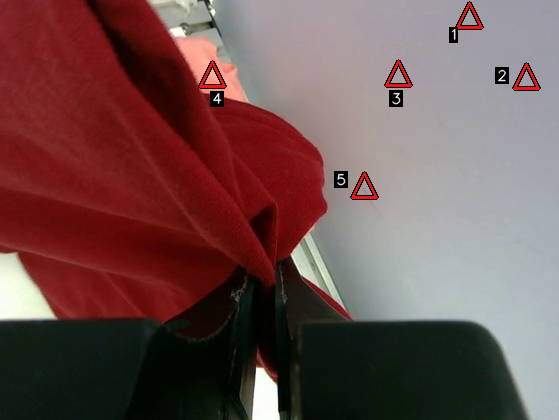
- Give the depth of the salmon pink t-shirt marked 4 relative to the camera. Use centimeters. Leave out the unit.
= 31
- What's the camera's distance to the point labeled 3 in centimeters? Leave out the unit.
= 26
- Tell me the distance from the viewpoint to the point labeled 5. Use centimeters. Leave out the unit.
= 34
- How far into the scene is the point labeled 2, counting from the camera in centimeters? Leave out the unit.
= 20
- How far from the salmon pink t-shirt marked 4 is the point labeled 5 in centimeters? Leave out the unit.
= 18
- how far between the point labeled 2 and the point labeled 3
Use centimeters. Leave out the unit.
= 9
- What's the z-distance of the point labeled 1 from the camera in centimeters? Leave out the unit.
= 21
